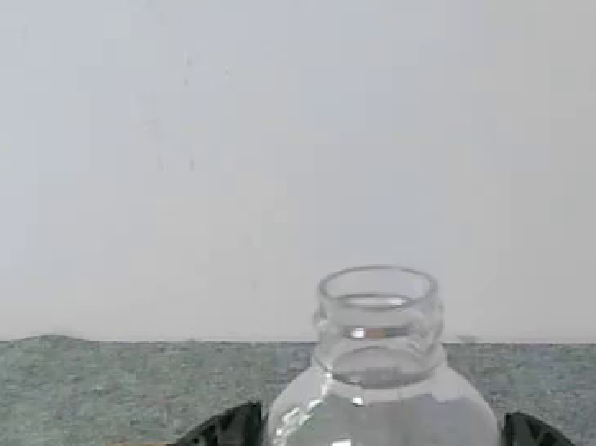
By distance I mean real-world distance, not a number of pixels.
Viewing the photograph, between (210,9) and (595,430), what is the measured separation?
33.1 cm

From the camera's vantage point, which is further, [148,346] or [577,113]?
[148,346]

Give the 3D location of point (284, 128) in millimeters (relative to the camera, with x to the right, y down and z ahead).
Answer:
(-8, -59, 478)

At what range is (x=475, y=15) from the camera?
42.4cm

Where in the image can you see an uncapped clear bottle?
[375, 376]

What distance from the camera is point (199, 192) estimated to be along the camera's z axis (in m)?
0.508

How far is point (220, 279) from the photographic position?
527 mm

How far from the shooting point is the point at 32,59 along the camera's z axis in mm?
502

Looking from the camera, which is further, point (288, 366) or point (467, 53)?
point (288, 366)

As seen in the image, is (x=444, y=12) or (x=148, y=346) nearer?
(x=444, y=12)

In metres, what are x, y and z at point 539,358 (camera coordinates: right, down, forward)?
(0.156, 0.088, 0.462)

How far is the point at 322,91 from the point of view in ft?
1.520

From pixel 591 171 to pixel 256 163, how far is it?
211 mm

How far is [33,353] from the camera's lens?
1.839ft

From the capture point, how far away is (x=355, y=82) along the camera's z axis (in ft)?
1.496

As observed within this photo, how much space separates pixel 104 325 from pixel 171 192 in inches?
4.83

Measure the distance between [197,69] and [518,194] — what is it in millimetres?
214

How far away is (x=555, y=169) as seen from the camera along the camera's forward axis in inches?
17.45
